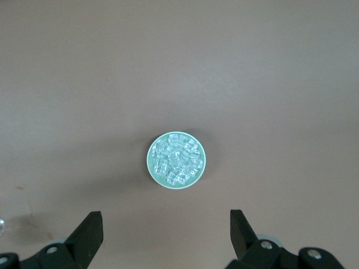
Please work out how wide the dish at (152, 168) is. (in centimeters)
approximately 13.7 centimeters
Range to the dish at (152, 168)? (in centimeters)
approximately 50.4 centimeters
